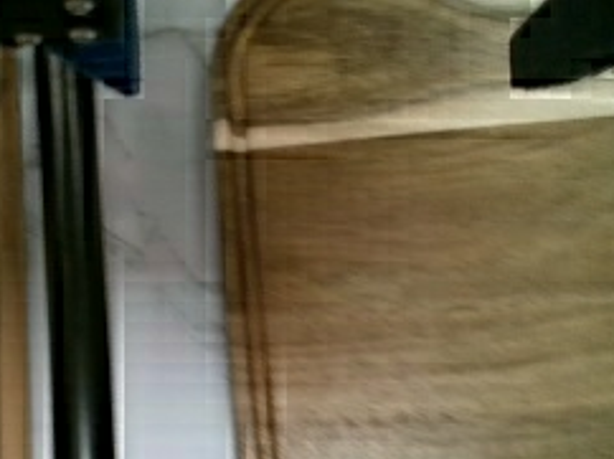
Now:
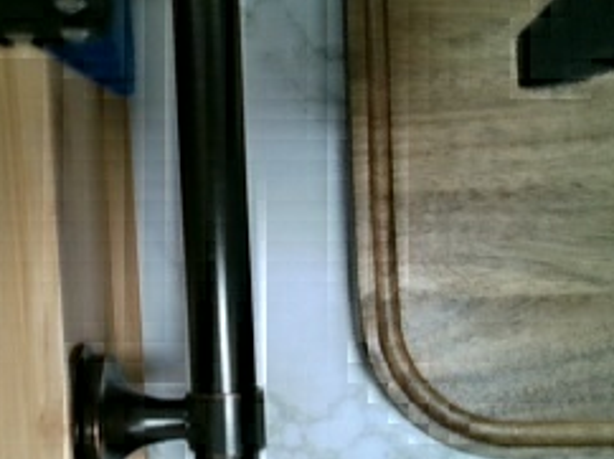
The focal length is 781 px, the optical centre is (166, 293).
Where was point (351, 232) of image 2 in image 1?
[240, 456]
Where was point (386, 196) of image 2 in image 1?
[267, 423]
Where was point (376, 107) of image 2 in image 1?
[253, 338]
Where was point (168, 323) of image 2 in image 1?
out of view
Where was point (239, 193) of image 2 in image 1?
[103, 436]
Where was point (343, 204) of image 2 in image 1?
[231, 431]
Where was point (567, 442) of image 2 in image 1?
out of view
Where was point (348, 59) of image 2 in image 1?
[228, 296]
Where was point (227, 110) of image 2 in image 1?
[90, 356]
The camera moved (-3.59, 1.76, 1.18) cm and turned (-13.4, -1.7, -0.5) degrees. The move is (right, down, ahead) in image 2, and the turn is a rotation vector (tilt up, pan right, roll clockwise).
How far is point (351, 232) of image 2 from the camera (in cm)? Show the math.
In image 1: (240, 456)
Lens distortion: small
With the camera's turn undone = (240, 456) rotated by (13.4, 1.7, 0.5) degrees = (261, 272)
Disparity in x = 261 - 351 = -90 px
Pixels from centre = 261 - 166 = 95 px
Depth = (focal length × move right - pixels from centre × move ahead) / disparity = (781 × (-3.59) - 95 × 1.18) / (-90) = (-2803.79 - 112.1) / (-90) = -2915.89 / (-90) = 32.4 cm
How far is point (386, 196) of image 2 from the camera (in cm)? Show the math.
In image 1: (267, 423)
Lens distortion: small
With the camera's turn undone = (267, 423) rotated by (13.4, 1.7, 0.5) degrees = (289, 240)
Disparity in x = 289 - 386 = -97 px
Pixels from centre = 289 - 166 = 123 px
Depth = (focal length × move right - pixels from centre × move ahead) / disparity = (781 × (-3.59) - 123 × 1.18) / (-97) = (-2803.79 - 145.14) / (-97) = -2948.93 / (-97) = 30.4 cm
